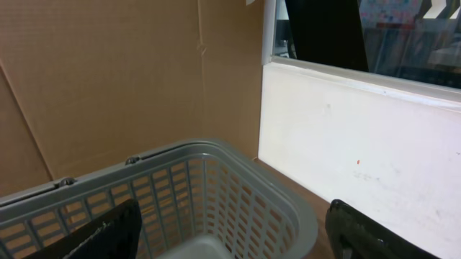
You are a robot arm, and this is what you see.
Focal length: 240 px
Please find the distance between the grey basket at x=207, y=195 and the gripper's fingertips. Use mm. Roughly is fine.

approx 419 mm

